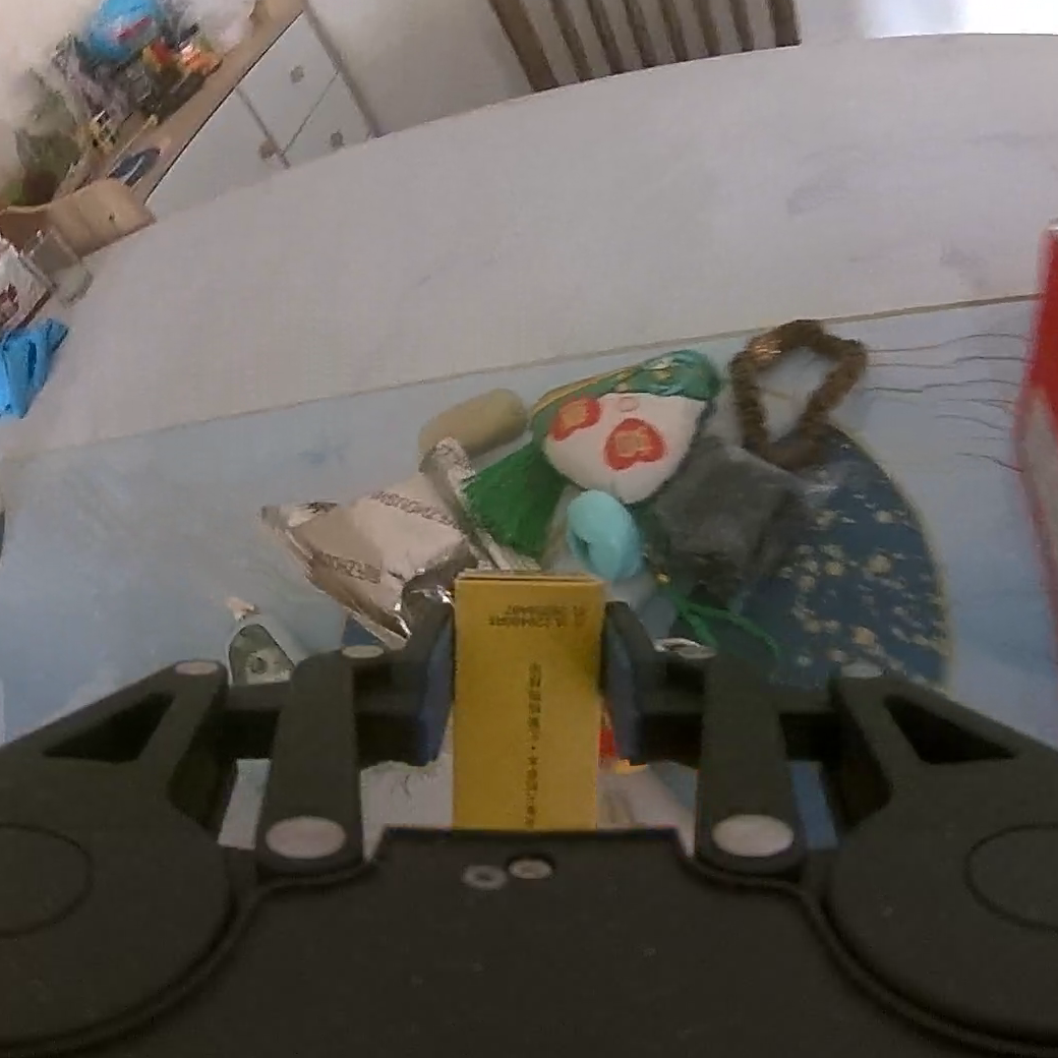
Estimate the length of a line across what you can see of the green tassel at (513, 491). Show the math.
Real size ≈ 4.0 cm
Edge pixels: (492, 465), (549, 537)
Size in pixels = sqrt((549 - 492)^2 + (537 - 465)^2) = 92 px
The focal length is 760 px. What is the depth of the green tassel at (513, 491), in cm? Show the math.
Depth = focal length * real size / size in pixels = 760 * 4.0 / 92 = 33.0 cm
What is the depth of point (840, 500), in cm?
27.2
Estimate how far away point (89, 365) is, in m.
0.579
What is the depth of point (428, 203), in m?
0.509
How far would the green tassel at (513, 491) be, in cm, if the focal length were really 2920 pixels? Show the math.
Depth = focal length * real size / size in pixels = 2920 * 4.0 / 92 = 127.0 cm
